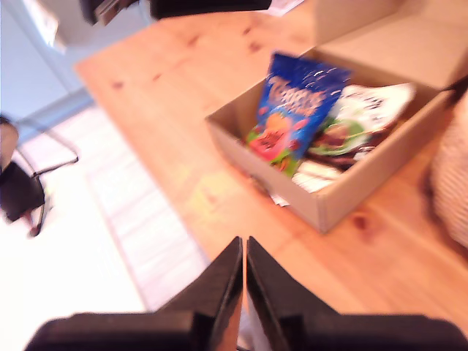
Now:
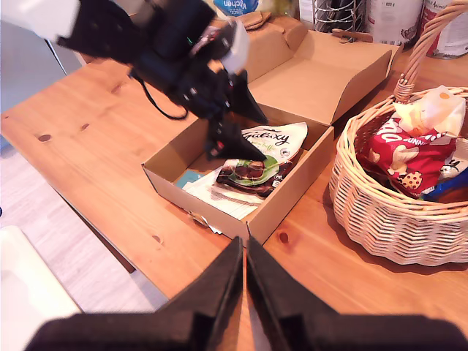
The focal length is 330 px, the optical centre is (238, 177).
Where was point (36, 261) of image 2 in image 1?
[91, 205]
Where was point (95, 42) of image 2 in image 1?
moved
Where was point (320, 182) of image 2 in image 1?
[418, 162]
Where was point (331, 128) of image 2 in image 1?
[443, 93]
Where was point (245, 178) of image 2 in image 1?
[320, 146]
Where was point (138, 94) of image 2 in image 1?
[214, 48]
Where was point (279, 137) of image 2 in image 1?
[372, 100]
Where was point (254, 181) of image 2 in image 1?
[331, 151]
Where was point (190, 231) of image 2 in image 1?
[248, 198]
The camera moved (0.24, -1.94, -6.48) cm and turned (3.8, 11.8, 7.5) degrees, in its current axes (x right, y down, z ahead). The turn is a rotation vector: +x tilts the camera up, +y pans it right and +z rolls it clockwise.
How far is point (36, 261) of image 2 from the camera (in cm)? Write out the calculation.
In image 1: (91, 205)
Lens distortion: small
With the camera's turn undone = (91, 205) rotated by (-3.8, -11.8, -7.5) degrees = (5, 259)
Disparity in x = 5 − 36 = -31 px
Pixels from centre = 5 − 238 = -233 px
Depth = (focal length × move right − pixels from centre × move ahead) ÷ disparity = (330 × 0.24 − (-233) × (-6.48)) ÷ (-31) = (79.2 − 1509.84) ÷ (-31) = -1430.64 ÷ (-31) = 46.1 cm
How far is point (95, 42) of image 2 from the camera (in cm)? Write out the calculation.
In image 1: it moved, so can't triangulate
Estimated depth ≈ 32.6 cm
